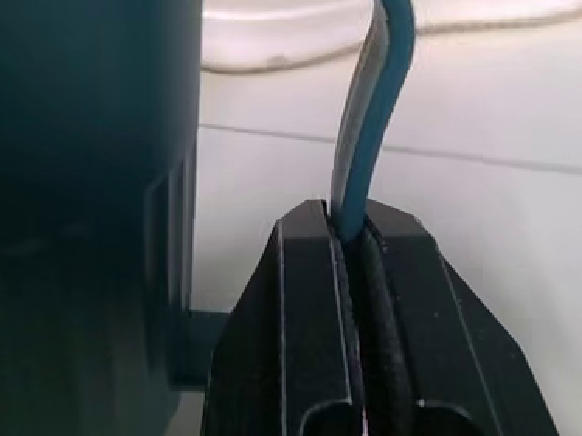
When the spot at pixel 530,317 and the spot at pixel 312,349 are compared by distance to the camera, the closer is the spot at pixel 312,349.
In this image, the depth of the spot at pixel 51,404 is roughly 7.5cm.
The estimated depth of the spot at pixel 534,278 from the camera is 16.1cm.
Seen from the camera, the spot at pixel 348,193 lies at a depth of 7.9cm.
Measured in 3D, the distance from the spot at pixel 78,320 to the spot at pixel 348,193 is 3.6cm.
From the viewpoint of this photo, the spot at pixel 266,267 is 7.5cm away.
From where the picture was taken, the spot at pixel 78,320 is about 7.1cm away.
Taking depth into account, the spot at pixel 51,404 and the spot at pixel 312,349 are 3.6cm apart.
